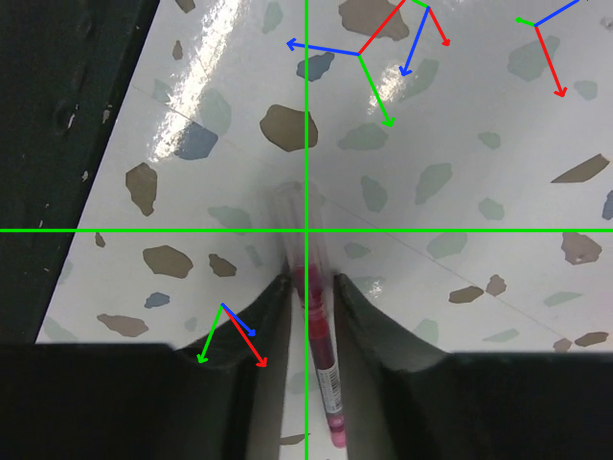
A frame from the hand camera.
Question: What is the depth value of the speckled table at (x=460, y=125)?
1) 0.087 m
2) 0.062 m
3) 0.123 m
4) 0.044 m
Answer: 3) 0.123 m

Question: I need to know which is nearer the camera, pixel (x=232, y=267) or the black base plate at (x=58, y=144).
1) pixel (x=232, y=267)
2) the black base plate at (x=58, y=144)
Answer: 2) the black base plate at (x=58, y=144)

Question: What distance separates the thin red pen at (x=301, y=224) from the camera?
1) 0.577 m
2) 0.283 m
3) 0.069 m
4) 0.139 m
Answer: 4) 0.139 m

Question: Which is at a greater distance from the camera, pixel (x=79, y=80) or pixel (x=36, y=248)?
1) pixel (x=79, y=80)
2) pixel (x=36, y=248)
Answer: 2) pixel (x=36, y=248)

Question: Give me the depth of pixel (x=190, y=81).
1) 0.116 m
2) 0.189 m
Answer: 1) 0.116 m

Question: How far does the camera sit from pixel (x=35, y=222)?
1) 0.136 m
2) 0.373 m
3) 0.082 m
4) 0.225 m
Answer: 1) 0.136 m

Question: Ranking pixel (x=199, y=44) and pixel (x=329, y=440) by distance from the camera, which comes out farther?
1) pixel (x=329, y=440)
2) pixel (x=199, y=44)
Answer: 1) pixel (x=329, y=440)

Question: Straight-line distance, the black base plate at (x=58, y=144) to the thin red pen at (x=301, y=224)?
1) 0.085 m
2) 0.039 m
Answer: 1) 0.085 m

